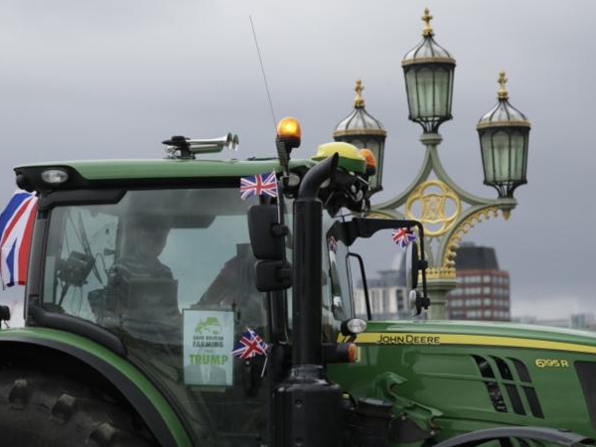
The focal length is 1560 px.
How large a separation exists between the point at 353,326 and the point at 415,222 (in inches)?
48.4

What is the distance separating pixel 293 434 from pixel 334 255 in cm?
139

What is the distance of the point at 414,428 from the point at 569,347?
1.05 meters

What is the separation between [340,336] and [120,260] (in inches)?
54.7

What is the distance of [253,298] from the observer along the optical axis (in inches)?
347

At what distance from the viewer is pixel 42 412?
865 centimetres

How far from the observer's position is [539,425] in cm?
904

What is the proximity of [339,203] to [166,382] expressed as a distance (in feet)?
5.42

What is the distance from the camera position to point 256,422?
29.0 ft

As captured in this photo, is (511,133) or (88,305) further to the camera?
(511,133)

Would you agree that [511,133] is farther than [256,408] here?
Yes

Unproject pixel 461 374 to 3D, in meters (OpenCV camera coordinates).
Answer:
(0.96, 0.89, 9.19)

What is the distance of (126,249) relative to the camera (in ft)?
29.5

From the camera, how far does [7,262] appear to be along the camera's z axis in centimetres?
1125

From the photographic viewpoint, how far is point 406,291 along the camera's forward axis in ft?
37.4

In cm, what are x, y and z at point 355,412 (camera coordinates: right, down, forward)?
(33, 109, 895)

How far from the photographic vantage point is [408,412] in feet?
29.9

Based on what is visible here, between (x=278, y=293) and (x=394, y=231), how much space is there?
1771 millimetres

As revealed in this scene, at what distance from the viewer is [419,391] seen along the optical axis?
918 centimetres

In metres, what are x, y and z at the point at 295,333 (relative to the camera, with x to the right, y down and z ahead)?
(-0.01, 0.60, 8.57)
